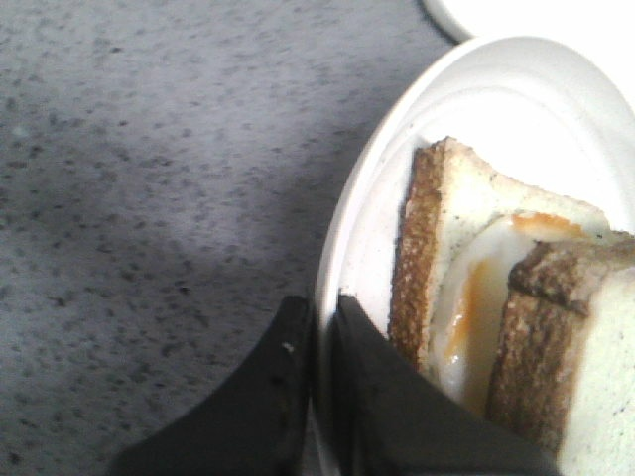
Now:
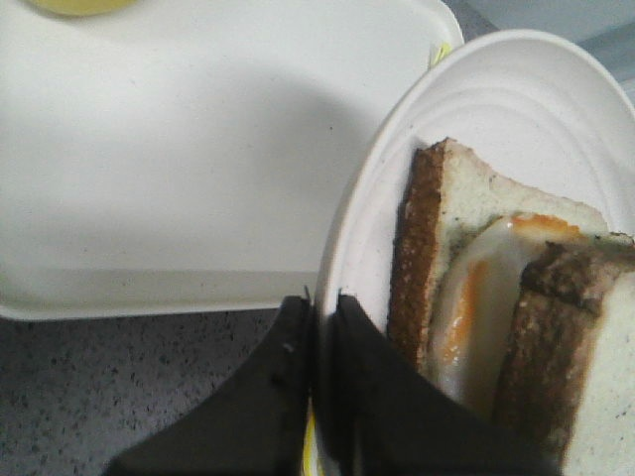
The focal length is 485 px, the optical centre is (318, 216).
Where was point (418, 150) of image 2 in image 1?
moved
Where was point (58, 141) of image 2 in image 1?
out of view
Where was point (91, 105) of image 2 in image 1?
out of view
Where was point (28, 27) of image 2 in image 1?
out of view
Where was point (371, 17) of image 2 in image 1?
out of view
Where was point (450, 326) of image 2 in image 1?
moved
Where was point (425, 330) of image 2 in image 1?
moved
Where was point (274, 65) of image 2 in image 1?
out of view
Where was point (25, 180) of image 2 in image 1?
out of view
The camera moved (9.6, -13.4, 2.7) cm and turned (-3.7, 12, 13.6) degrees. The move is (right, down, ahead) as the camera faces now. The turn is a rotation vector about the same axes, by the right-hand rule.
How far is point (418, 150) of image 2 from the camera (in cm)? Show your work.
In image 1: it moved, so can't triangulate
Estimated depth ≈ 16.2 cm
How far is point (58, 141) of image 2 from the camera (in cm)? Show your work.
In image 1: out of view, so can't triangulate
Estimated depth ≈ 21.1 cm
